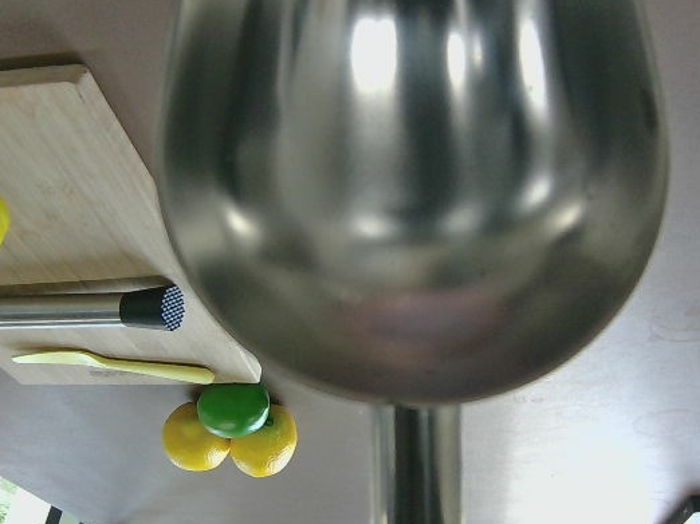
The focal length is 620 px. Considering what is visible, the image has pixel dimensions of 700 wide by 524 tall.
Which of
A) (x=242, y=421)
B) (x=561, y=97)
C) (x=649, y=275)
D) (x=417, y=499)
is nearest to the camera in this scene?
(x=417, y=499)

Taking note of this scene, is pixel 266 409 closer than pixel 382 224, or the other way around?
pixel 382 224

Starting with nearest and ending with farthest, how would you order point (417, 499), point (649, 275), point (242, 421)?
point (417, 499)
point (649, 275)
point (242, 421)

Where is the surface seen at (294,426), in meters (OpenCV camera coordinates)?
(-0.055, 0.162, 0.618)

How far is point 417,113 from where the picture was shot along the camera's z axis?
0.383ft

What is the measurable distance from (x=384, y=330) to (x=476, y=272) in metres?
0.022

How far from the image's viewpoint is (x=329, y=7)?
116mm

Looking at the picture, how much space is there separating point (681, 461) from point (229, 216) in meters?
0.710

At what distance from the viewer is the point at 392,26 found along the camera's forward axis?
118mm

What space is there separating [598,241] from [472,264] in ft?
0.113

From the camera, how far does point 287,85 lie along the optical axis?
11.2 cm

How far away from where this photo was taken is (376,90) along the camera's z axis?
0.116 meters

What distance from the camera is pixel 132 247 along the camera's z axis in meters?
0.407

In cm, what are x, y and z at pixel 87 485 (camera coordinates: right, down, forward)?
(-37.7, 32.2, 90.7)

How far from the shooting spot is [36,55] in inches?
12.21

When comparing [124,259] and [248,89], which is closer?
[248,89]

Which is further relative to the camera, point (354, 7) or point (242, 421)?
point (242, 421)

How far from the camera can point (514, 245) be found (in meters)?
0.121

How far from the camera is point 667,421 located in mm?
594

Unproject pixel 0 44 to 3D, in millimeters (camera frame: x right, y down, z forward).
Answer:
(-174, -108, 307)

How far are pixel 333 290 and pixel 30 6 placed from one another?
0.261 metres

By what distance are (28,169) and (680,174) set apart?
1.205 feet

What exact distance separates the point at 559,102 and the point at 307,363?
7.3 centimetres
